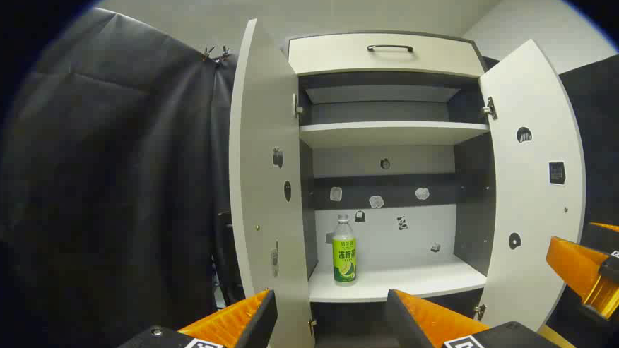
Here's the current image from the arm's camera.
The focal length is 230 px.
The vector from the point at column 266, row 183 to the cabinet at column 384, row 54 has a length of 18 inches.
The vector from the point at column 427, row 346 to the bottle at column 344, row 250 has a length of 19 inches.
The vector from the point at column 294, row 280 to the point at column 210, row 126 has a length of 30 inches.
The vector from the point at column 270, row 142 to the point at column 198, row 315 has a length of 31 inches.
The z-distance from the camera to the cabinet at column 384, row 54 is 18 inches.
From the viewpoint of this photo, the point at column 270, row 142 is 13 inches away.
Between the point at column 266, row 183 and the bottle at column 344, row 250, the one closer to the camera is the point at column 266, row 183.
Seen from the camera, of the point at column 427, row 346 and the point at column 210, row 126 the further one is the point at column 210, row 126.
